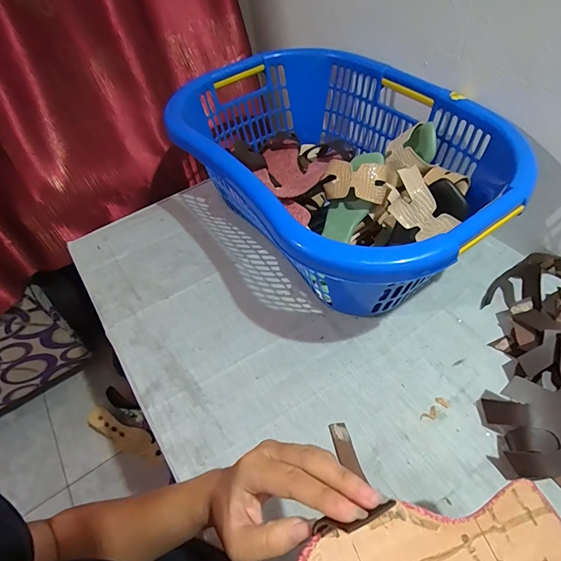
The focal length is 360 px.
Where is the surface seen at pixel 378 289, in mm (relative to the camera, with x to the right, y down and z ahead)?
(146, 14, 542)

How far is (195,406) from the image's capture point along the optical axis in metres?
0.53

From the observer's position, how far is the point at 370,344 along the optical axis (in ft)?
1.91

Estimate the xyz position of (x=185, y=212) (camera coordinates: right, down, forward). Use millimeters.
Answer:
(-212, -151, 811)

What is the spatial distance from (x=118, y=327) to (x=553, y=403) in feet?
2.11

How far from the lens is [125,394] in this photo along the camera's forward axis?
1275 mm

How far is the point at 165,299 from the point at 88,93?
0.52 meters

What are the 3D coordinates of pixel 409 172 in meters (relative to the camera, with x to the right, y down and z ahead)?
(0.188, -0.157, 0.527)

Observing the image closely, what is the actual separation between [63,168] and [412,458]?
89.7 cm

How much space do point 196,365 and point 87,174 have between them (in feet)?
1.78

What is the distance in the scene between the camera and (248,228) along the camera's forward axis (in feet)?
2.49

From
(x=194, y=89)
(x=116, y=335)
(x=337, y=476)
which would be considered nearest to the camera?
(x=337, y=476)

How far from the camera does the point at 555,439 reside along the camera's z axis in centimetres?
43.1

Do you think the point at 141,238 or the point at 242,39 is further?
the point at 242,39

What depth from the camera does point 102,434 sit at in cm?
123.6

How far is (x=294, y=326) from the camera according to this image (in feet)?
2.00

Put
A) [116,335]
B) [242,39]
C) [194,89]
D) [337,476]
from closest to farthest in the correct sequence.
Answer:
[337,476], [116,335], [194,89], [242,39]

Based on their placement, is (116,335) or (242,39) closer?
(116,335)

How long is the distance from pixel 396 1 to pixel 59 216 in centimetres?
99.1

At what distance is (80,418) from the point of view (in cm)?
129.2

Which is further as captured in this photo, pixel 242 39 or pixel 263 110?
pixel 242 39

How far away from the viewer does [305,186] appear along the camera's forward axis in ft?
2.15

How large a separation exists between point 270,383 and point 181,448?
151 millimetres
